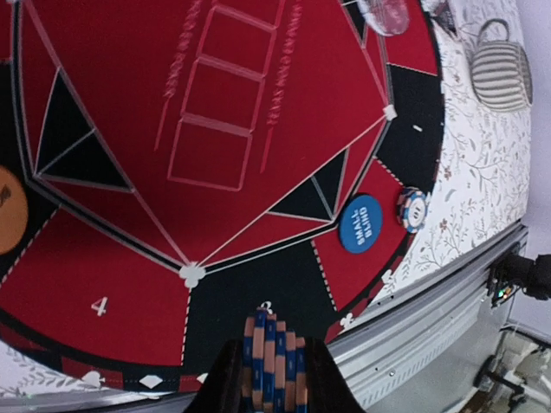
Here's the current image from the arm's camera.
Q1. What's farther from the viewpoint: the spot at pixel (363, 364) or the spot at pixel (66, 142)?
[A] the spot at pixel (363, 364)
[B] the spot at pixel (66, 142)
A1. [A] the spot at pixel (363, 364)

Q2. i need the depth for the spot at pixel (65, 162)
[A] 8.2 centimeters
[B] 5.2 centimeters
[C] 20.1 centimeters
[D] 12.8 centimeters
A2. [D] 12.8 centimeters

Q3. Tell me the distance between the camera and the spot at pixel (476, 311).
[A] 15.1 centimeters
[B] 44.8 centimeters
[C] 26.0 centimeters
A3. [B] 44.8 centimeters

Q4. Along the viewing direction, how far away is the spot at pixel (427, 296)?
[A] 23.3 centimeters
[B] 46.1 centimeters
[C] 32.8 centimeters
[D] 64.9 centimeters
A4. [C] 32.8 centimeters

Q5. For the spot at pixel (209, 232) and the spot at pixel (302, 379), how much farther from the camera is the first?
[A] 6.9 centimeters
[B] 9.8 centimeters
A5. [B] 9.8 centimeters

Q6. Kindly provide the distance between the spot at pixel (302, 379) and the spot at pixel (209, 232).
[A] 19.2 centimeters
[B] 6.9 centimeters
[C] 4.1 centimeters
[D] 11.5 centimeters
A6. [D] 11.5 centimeters

